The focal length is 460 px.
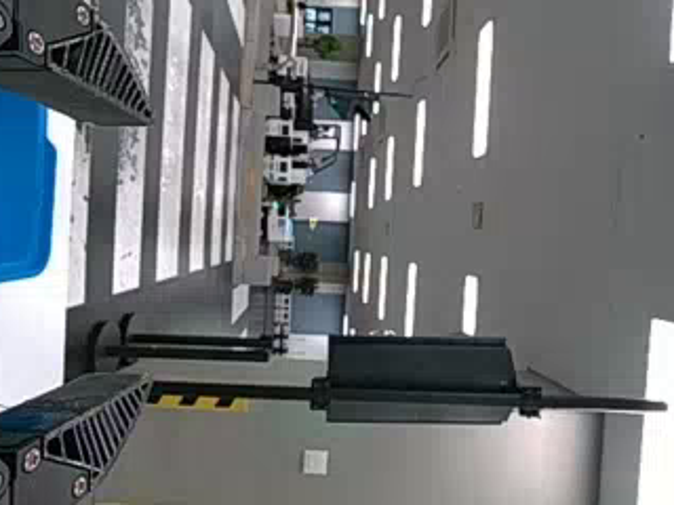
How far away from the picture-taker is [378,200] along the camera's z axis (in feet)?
30.560

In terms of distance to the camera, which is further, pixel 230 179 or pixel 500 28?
pixel 230 179

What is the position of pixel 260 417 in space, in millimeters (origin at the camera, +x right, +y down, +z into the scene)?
(-394, 842, 2301)

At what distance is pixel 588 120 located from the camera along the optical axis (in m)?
2.736

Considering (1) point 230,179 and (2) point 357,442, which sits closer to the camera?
(2) point 357,442

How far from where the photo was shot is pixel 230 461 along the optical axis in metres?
2.290

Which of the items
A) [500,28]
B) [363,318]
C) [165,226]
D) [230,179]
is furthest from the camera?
[363,318]

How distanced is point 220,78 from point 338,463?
13.598 ft

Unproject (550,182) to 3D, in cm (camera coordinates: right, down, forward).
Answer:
(142.7, -47.4, 311.4)

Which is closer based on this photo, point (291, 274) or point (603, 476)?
point (603, 476)

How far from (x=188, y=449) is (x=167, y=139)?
209.2cm

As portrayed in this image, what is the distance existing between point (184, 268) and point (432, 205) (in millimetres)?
3278

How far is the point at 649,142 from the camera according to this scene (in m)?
2.252

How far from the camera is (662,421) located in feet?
6.864

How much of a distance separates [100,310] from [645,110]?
2870 mm

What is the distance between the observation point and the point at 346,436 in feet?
7.670

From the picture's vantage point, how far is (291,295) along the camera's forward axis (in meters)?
11.205

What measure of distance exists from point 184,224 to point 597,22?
3.137m

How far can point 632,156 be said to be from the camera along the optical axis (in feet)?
7.754

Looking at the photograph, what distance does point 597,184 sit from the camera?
103.86 inches

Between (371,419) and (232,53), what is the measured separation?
17.022 ft

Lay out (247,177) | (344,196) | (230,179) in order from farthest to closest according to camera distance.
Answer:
1. (344,196)
2. (247,177)
3. (230,179)

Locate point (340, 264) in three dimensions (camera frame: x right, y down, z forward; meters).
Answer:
(0.059, 0.288, 11.450)
